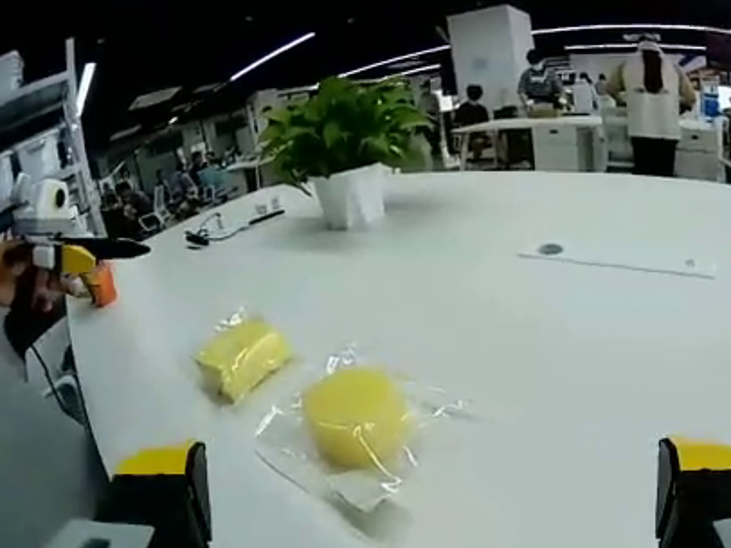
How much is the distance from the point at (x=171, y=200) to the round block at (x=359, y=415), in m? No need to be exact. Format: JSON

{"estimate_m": 6.4}

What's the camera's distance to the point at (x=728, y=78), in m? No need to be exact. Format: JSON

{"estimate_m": 1.6}

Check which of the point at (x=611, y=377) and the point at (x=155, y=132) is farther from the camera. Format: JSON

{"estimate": "point at (x=155, y=132)"}

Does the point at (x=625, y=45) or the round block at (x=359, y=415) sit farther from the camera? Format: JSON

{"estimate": "point at (x=625, y=45)"}

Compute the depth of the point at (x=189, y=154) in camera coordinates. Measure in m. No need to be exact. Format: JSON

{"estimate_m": 6.0}

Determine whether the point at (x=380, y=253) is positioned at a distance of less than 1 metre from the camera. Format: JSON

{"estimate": true}

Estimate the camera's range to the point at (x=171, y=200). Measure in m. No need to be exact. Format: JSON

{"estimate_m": 5.7}

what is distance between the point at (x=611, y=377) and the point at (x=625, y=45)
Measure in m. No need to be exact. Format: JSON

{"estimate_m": 6.9}

